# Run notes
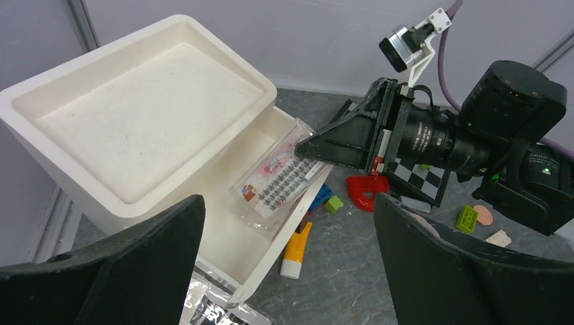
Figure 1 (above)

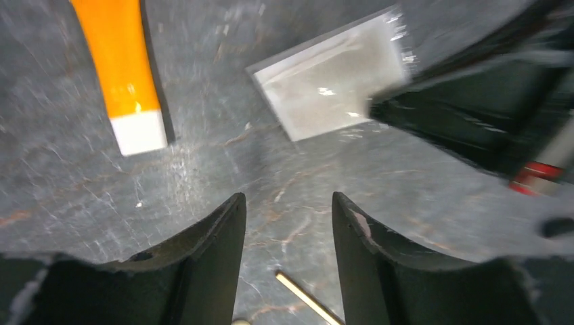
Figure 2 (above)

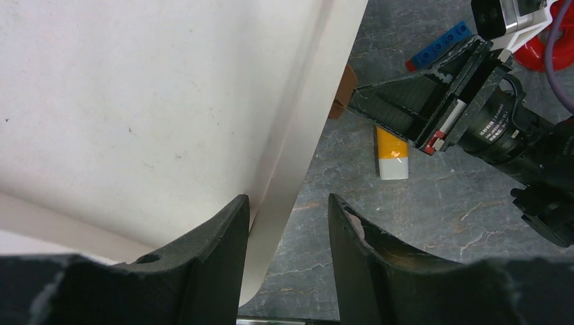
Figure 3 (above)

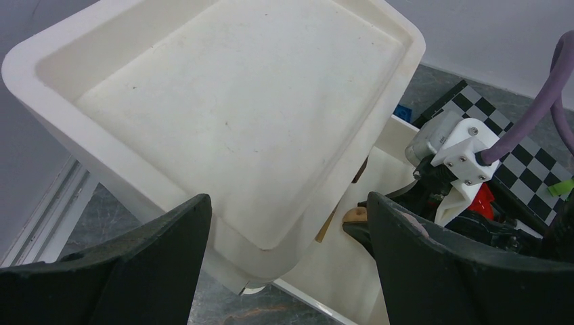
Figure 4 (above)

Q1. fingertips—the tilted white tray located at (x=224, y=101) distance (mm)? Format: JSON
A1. {"value_mm": 101}

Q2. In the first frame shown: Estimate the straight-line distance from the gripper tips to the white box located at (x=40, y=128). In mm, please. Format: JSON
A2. {"value_mm": 330}

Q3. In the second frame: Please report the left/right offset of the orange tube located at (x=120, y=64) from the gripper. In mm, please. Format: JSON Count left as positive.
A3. {"left_mm": 113}

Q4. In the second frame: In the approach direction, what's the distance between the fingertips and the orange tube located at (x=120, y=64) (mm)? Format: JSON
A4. {"value_mm": 96}

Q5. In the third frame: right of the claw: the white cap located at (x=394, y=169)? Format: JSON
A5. {"value": true}

